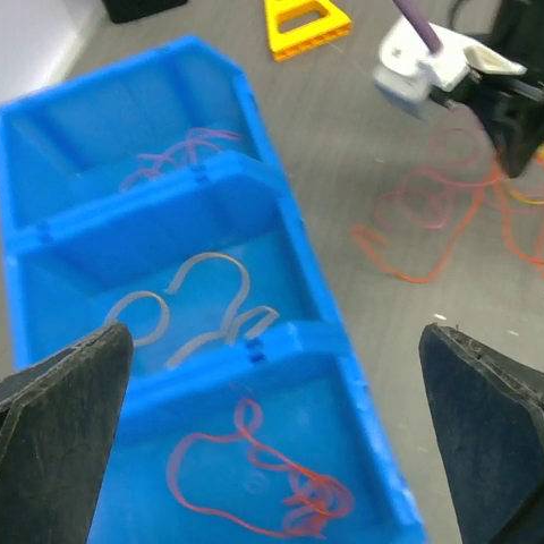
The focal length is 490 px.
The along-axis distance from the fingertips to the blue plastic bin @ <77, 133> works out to 35 centimeters.
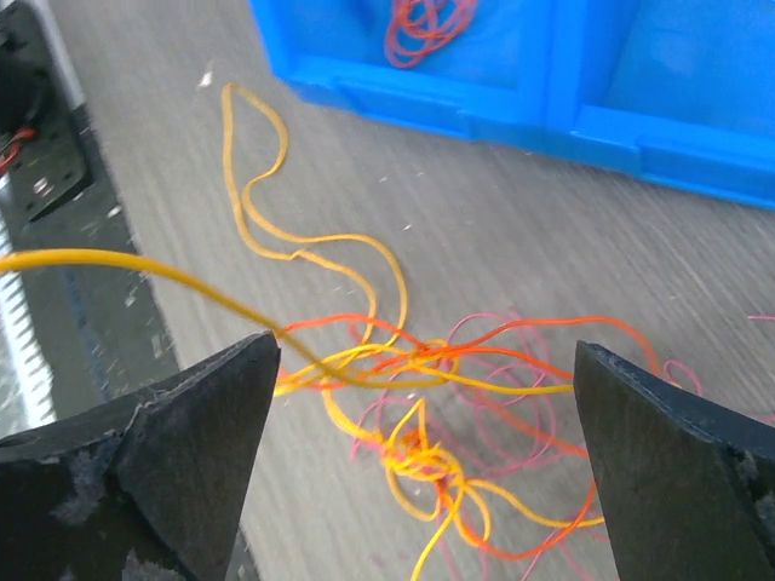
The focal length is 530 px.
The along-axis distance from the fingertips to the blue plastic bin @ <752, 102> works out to 15 centimeters.
